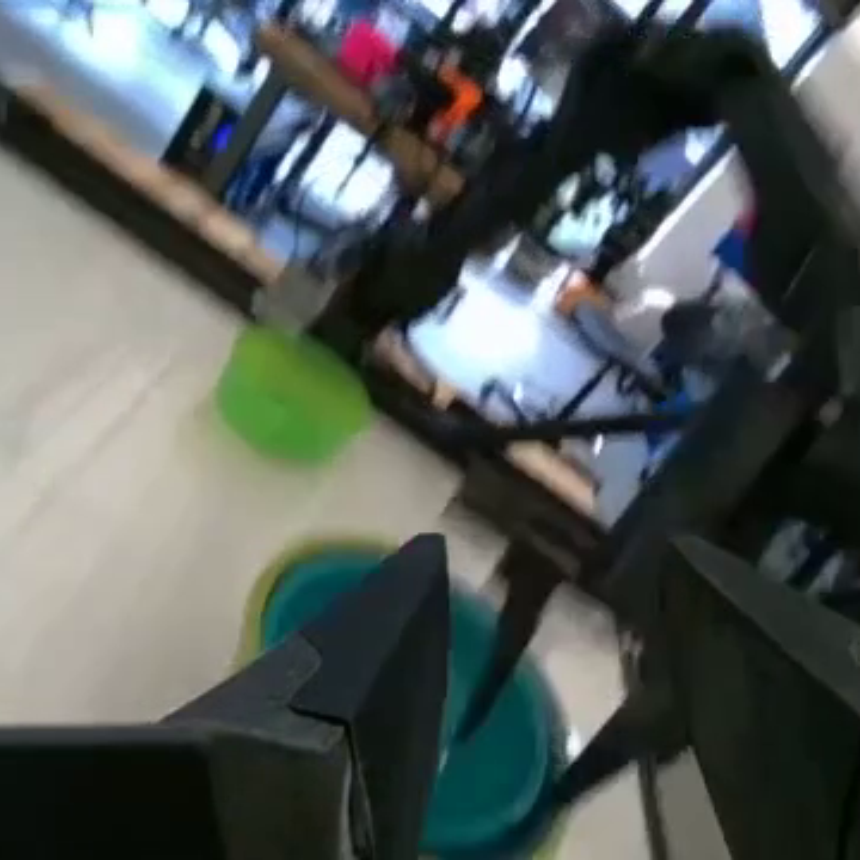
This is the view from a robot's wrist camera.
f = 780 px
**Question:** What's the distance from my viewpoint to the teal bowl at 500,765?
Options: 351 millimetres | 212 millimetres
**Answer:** 351 millimetres

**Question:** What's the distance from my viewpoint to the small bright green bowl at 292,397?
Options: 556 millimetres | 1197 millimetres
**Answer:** 556 millimetres

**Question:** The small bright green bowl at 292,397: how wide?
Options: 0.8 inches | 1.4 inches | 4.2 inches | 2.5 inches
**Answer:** 4.2 inches

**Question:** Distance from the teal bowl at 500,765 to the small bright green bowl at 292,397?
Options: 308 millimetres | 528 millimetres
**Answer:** 308 millimetres

